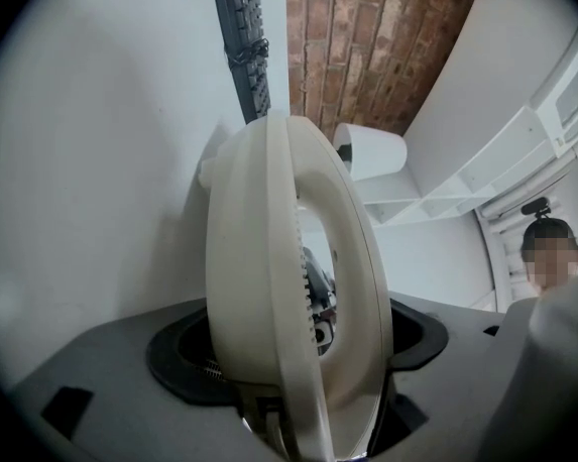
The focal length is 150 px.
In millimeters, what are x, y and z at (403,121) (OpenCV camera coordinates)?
(440, -420, 412)

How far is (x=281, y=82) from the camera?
0.265m

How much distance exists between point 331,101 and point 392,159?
0.896ft

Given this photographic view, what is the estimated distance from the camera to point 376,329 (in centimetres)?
6.9

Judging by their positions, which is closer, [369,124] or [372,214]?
[369,124]

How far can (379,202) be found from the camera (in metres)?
0.417

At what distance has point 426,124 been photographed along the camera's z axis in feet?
0.995

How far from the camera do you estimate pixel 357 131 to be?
0.954 ft

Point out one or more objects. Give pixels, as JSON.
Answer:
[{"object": "telephone", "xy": [265, 296]}]

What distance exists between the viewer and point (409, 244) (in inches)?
34.13

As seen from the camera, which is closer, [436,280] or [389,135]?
[389,135]

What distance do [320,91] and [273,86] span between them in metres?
0.176

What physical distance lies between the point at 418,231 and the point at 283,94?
1.158 metres

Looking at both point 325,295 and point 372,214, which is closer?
point 325,295

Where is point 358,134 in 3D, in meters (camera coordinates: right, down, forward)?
(0.158, -0.221, 0.290)

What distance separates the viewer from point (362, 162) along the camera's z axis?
31.5cm

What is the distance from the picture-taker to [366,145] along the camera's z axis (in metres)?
0.294

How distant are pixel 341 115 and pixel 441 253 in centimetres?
119.1
